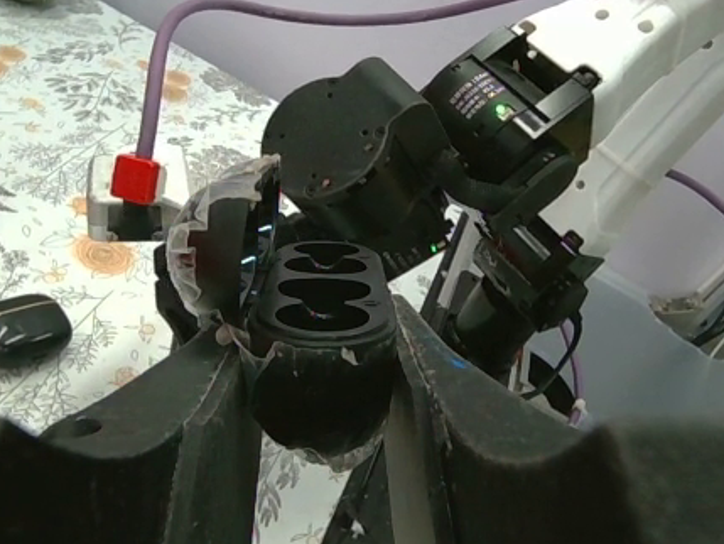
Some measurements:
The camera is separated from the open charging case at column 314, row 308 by 4.8 inches.
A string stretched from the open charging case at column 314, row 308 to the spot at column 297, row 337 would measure 0.8 inches.
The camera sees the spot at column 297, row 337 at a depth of 4.0 inches.
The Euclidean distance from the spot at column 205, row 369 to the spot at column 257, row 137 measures 25.2 inches.
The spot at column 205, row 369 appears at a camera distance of 3.8 inches.
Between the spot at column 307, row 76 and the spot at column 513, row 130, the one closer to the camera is the spot at column 513, row 130.
